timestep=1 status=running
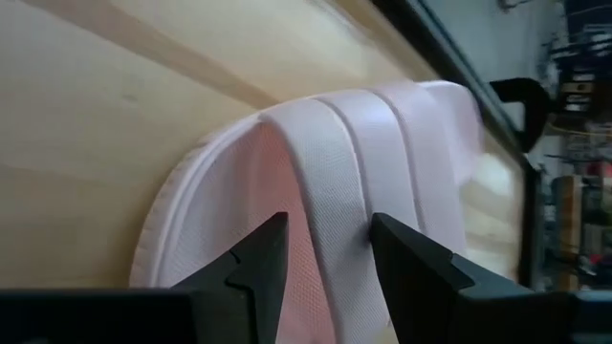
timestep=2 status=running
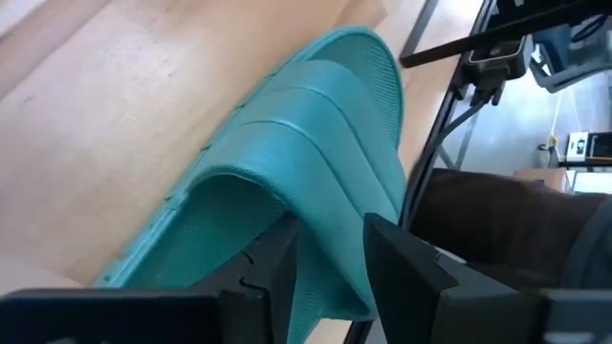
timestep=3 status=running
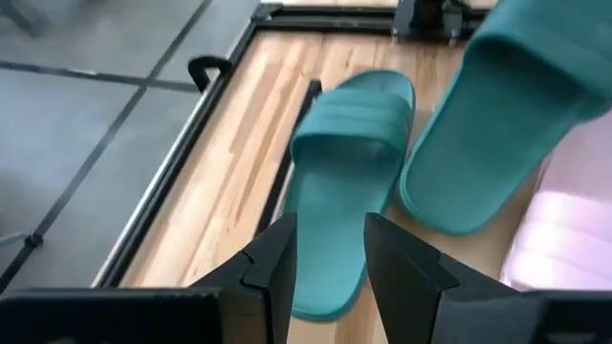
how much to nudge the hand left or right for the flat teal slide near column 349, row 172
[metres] 0.026 m to the right, more or less.
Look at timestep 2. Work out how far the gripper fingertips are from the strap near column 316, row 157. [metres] The gap is 0.026 m.
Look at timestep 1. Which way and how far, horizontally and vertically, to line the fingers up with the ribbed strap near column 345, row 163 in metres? 0.002 m to the right and 0.024 m up, then it's aligned.
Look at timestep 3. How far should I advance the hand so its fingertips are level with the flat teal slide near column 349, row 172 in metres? Looks like 0.163 m.
